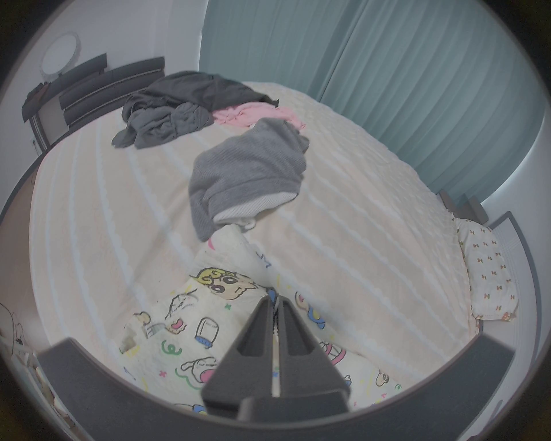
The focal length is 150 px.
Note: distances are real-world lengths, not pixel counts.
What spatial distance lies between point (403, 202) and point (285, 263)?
1.608 ft

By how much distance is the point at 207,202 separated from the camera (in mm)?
173

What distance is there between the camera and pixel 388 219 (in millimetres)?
320

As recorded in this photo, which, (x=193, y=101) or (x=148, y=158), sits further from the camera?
(x=193, y=101)

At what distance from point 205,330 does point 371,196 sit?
431mm

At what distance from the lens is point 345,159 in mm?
412

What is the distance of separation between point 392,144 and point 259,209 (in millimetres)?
1332

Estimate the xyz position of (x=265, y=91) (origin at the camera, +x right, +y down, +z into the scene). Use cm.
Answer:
(-5.2, -70.0, 65.1)

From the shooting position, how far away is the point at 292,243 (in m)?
0.22

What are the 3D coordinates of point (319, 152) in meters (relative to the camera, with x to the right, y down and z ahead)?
(0.125, -0.189, 0.385)

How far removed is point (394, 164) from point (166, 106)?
967 millimetres

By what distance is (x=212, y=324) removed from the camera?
13.0cm

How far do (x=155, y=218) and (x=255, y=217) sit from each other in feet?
0.49

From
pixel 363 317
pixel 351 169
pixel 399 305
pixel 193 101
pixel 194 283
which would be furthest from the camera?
pixel 351 169

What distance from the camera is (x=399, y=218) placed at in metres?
0.33

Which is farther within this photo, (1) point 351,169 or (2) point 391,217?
(1) point 351,169

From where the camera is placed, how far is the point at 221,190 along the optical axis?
16.2cm

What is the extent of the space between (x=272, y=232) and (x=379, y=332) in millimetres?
237

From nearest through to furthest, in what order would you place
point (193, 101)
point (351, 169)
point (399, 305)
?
point (399, 305), point (193, 101), point (351, 169)

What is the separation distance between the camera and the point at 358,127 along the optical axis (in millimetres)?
768

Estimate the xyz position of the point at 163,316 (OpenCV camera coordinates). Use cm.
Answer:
(-11.9, 10.4, 12.0)

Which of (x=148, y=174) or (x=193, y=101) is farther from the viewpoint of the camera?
(x=193, y=101)

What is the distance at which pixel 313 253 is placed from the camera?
0.22 meters
